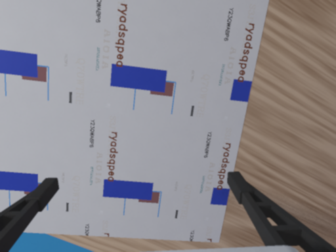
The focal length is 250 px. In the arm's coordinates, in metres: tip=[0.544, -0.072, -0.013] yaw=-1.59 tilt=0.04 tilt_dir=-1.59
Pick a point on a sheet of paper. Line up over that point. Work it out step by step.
Sheet of paper: pixel (126, 111)
Where the gripper would land: (145, 144)
Error right in the picture ≈ -0.014 m
Error up in the picture ≈ 0.028 m
Picture right, in the arm's axes = (cos(yaw), sin(yaw)) = (cos(-1.59), sin(-1.59)) = (-0.019, -1.000)
Picture up, in the arm's axes = (-sin(yaw), cos(yaw)) = (1.000, -0.019)
Move = error right * picture right + error up * picture up = -0.014 * (-0.019, -1.000) + 0.028 * (1.000, -0.019) = (0.028, 0.013) m
New position = tip + move = (0.544, -0.072) + (0.028, 0.013) = (0.572, -0.059) m
Length of the move = sqrt(0.028^2 + 0.013^2) = 0.031 m
Lined up already (within 0.02 m)? 0.031 >= 0.02, so no
